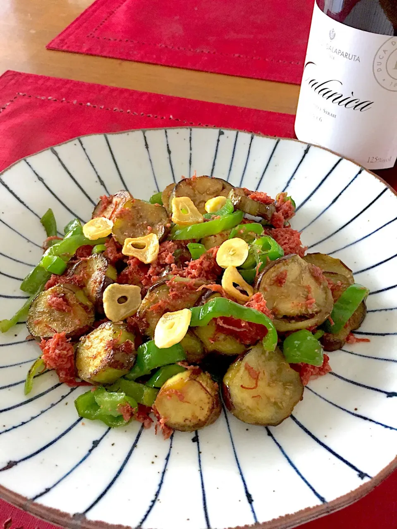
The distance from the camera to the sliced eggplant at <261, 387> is 0.34 m.
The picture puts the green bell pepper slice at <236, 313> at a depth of 0.34 m.
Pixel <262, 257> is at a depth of 0.38 m.
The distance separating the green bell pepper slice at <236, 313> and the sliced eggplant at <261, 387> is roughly 0.04 m.
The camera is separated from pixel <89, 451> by 0.33 m.
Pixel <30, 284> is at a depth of 0.41 m.
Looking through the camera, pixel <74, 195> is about 0.46 m away.
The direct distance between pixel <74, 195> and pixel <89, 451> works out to 0.20 m.
